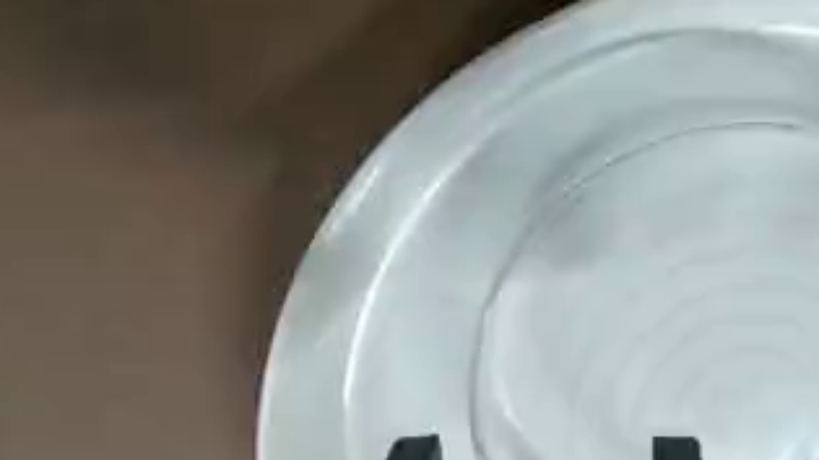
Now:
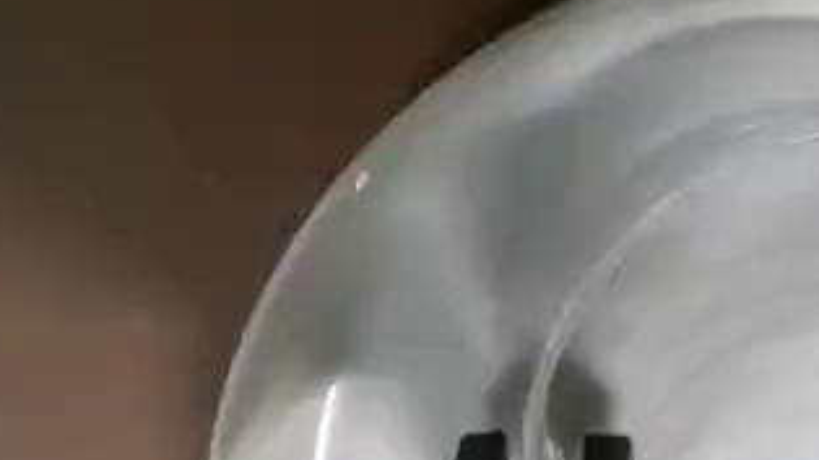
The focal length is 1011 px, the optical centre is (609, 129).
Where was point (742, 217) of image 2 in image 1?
[660, 198]
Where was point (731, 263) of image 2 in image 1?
[653, 236]
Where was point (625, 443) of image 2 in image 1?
on the gripper
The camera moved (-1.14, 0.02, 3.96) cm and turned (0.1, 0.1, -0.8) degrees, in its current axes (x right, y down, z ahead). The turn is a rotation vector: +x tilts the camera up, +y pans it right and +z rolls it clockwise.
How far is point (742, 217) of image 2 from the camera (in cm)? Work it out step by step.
Match in image 1: (660, 198)
Lens distortion: small
Without the rotation = (660, 198) rotated by (-0.1, -0.1, 0.8) degrees = (657, 200)
Disparity in x = 657 - 742 = -85 px
Pixels from centre = 657 - 609 = 48 px
Depth = (focal length * move right - pixels from centre * move ahead) / disparity = (1011 * (-1.14) - 48 * 3.96) / (-85) = (-1152.54 - 190.08) / (-85) = -1342.62 / (-85) = 15.8 cm
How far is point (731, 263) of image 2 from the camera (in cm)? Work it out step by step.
Match in image 1: (653, 236)
Lens distortion: small
Without the rotation = (653, 236) rotated by (-0.1, -0.1, 0.8) degrees = (650, 238)
Disparity in x = 650 - 731 = -81 px
Pixels from centre = 650 - 609 = 41 px
Depth = (focal length * move right - pixels from centre * move ahead) / disparity = (1011 * (-1.14) - 41 * 3.96) / (-81) = (-1152.54 - 162.36) / (-81) = -1314.9 / (-81) = 16.2 cm
